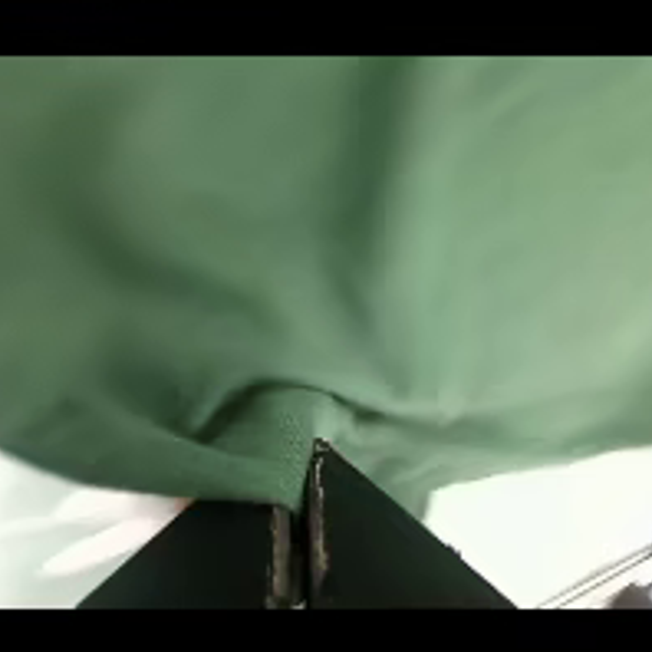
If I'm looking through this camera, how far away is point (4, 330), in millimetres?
About 167 millimetres.

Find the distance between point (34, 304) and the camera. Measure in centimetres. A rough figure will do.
Roughly 17 centimetres.

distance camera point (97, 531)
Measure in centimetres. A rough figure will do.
Depth: 22 centimetres.

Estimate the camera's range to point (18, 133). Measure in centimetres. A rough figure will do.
Somewhere near 15 centimetres.

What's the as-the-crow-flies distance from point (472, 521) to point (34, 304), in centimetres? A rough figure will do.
Approximately 28 centimetres.

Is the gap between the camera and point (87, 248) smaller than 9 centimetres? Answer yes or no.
no

